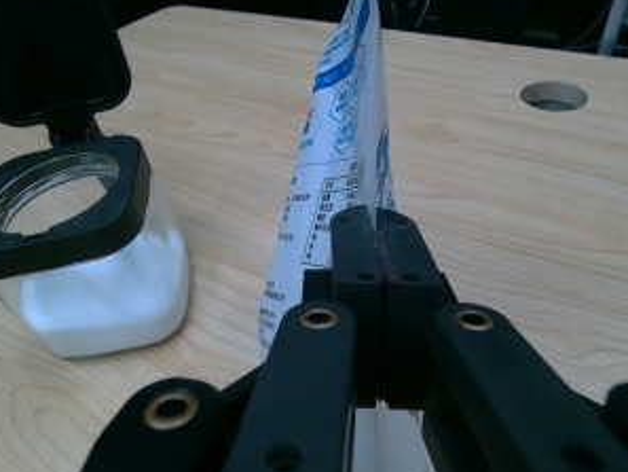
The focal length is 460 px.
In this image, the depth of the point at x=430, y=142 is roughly 33.0 cm.
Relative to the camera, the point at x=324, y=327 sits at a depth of 7.1 cm.
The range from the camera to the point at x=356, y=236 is 9.6 cm.
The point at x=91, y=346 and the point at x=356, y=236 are 17.9 cm apart.
